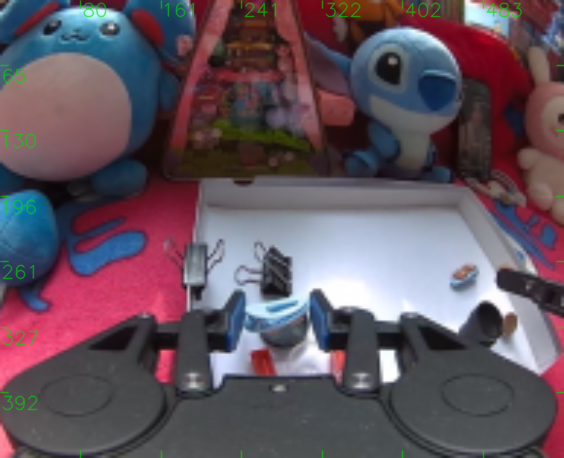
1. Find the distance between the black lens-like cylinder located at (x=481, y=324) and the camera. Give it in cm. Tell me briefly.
Somewhere near 17.4 cm.
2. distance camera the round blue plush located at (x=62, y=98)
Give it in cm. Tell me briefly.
Maybe 16.3 cm.
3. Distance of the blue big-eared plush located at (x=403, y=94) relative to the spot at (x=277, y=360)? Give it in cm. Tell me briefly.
~26.0 cm
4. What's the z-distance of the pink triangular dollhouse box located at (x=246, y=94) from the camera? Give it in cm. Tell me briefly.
25.2 cm.
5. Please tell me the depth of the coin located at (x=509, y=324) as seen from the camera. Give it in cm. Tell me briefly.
About 18.6 cm.
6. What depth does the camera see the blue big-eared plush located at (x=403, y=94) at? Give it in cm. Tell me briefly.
Approximately 24.2 cm.
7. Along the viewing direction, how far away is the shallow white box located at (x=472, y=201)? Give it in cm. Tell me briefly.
Somewhere near 28.1 cm.
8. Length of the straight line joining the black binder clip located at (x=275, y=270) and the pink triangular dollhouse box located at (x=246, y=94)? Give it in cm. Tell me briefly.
Best guess: 16.9 cm.
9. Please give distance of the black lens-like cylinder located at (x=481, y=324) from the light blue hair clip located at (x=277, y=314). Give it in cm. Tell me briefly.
Just about 16.3 cm.
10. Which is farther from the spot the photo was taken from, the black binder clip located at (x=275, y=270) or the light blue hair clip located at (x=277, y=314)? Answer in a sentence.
The black binder clip is more distant.
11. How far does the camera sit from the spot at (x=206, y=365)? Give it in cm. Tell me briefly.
Close to 6.6 cm.
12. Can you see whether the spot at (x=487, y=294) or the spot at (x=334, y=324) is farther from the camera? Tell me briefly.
Farther: the spot at (x=487, y=294)
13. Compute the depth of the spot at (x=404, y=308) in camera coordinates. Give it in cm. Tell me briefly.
About 20.7 cm.
